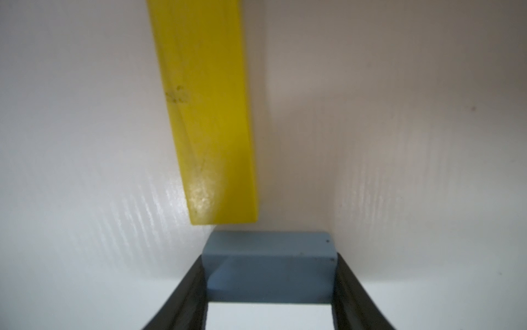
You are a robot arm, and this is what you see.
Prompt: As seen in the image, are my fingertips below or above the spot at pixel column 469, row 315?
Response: above

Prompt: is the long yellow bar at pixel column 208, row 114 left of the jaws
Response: yes

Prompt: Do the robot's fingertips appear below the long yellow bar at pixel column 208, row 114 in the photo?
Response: yes

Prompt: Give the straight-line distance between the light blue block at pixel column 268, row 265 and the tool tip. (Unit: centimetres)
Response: 2 centimetres

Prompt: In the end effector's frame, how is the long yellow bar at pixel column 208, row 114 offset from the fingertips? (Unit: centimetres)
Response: left: 2 centimetres / up: 7 centimetres / forward: 1 centimetre

